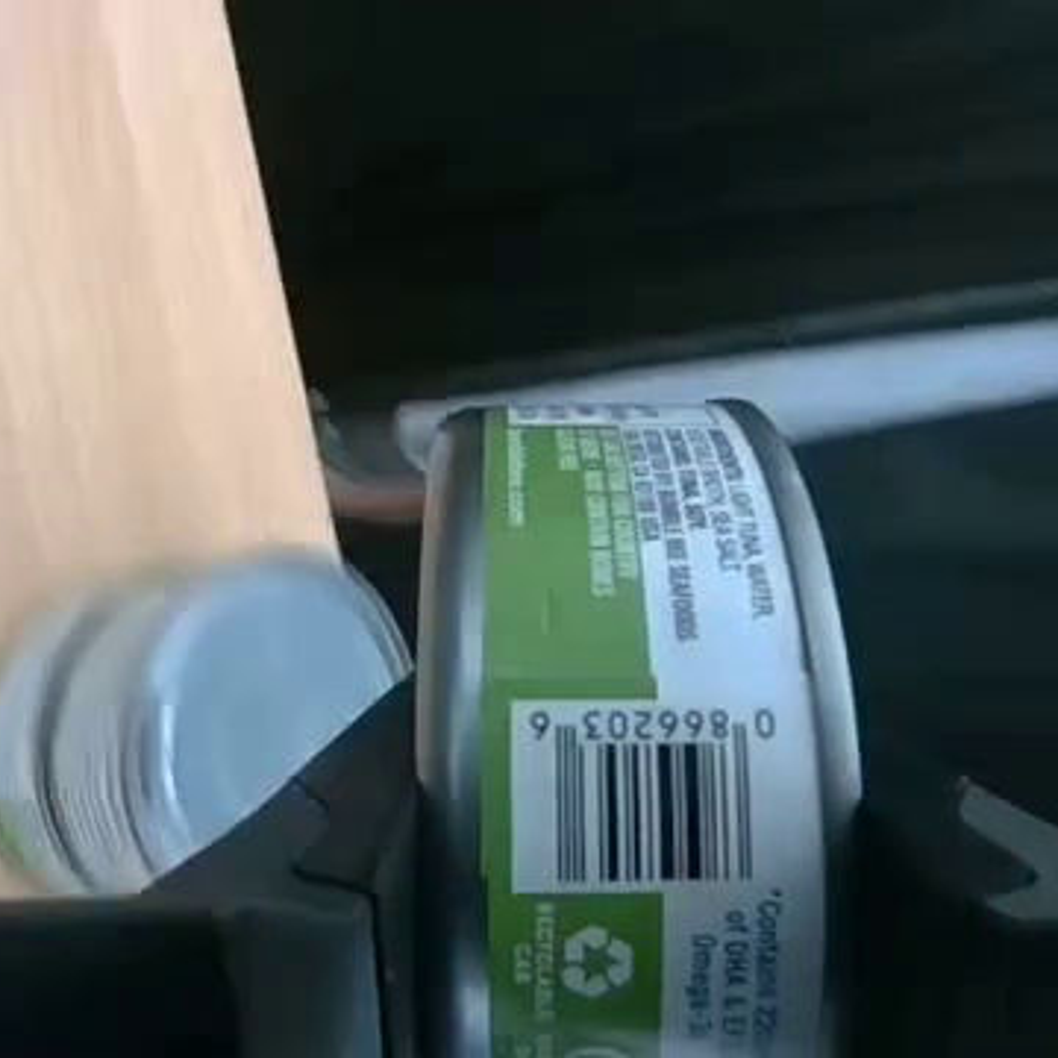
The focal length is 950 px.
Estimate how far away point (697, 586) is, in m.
0.08
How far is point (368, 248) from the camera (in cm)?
134.1
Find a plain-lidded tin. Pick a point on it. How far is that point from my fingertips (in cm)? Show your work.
Where the fingertips would meet: pixel (591, 699), depth ≈ 10.9 cm
Plain-lidded tin: pixel (562, 483), depth ≈ 8.6 cm
Ahead = object depth - fingertip depth = 8.6 - 10.9 = -2.3 cm
Right of the fingertips ≈ -0.5 cm
Down from the fingertips ≈ -2.3 cm
Distance = sqrt(ahead^2 + right^2 + down^2) = sqrt((-2.3)^2 + (-0.5)^2 + (-2.3)^2) = 3.3 cm
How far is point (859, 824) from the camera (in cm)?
7.1
